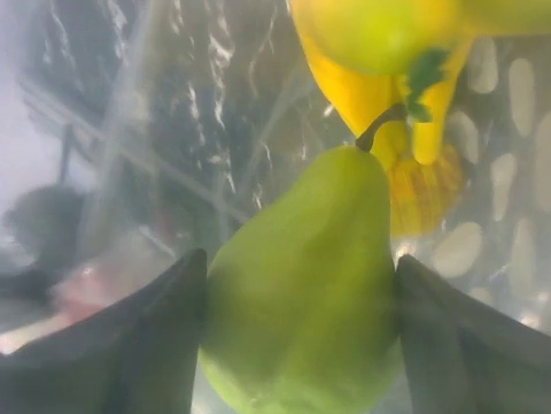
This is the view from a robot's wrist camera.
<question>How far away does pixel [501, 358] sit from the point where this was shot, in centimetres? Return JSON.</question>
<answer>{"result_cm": 6.5}</answer>
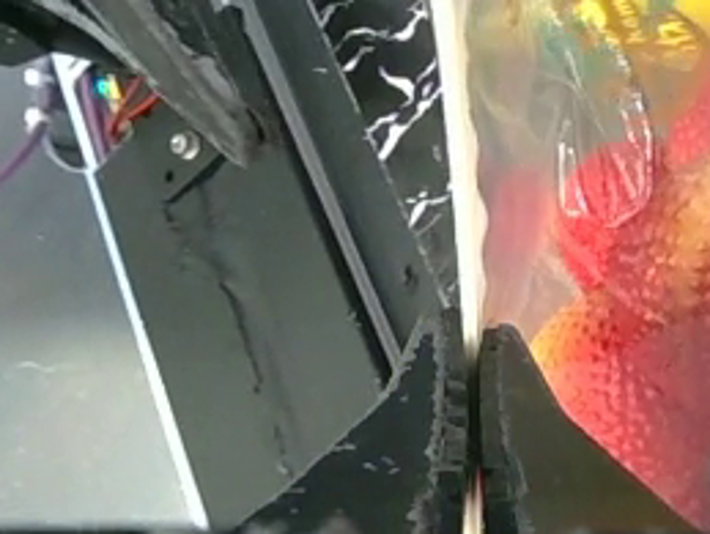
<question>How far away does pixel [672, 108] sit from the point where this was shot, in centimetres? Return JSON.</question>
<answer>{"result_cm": 14.7}</answer>
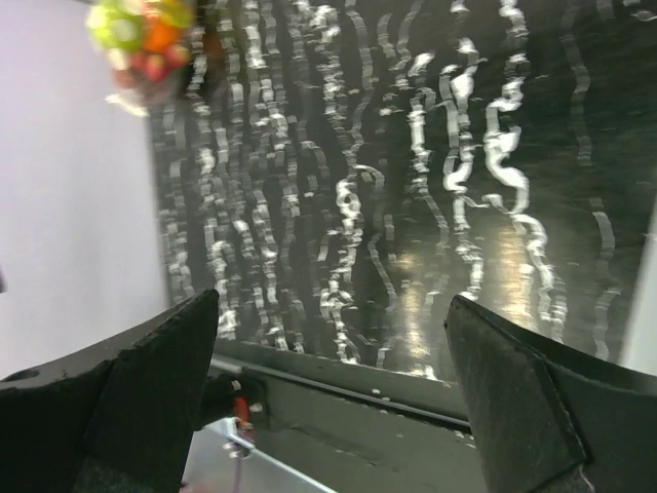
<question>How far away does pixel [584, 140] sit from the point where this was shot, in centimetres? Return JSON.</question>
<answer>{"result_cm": 26.7}</answer>
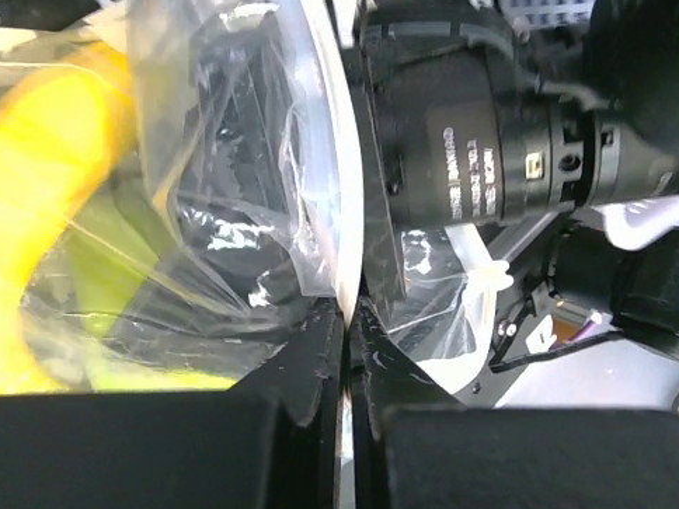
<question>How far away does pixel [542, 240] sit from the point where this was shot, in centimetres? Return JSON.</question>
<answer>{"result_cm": 43.5}</answer>
